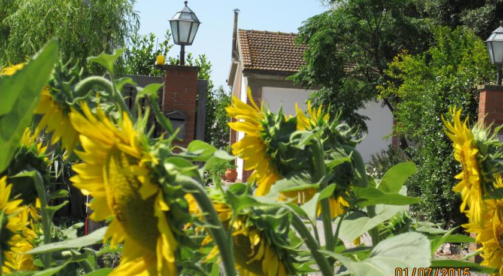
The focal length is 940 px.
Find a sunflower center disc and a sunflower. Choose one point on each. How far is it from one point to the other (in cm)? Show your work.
Sunflower center disc: at (129, 201), depth ≈ 161.4 cm
Sunflower: at (467, 166), depth ≈ 198.9 cm
Gap in the image plane ≈ 66.5 cm
Depth gap = 198.9 - 161.4 = 37.5 cm
Straight-line distance = √(gap in the image plane² + depth gap²) = √(66.5² + 37.5²) = 76.3 cm
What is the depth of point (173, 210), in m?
1.61
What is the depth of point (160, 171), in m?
1.60
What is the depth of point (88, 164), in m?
1.66
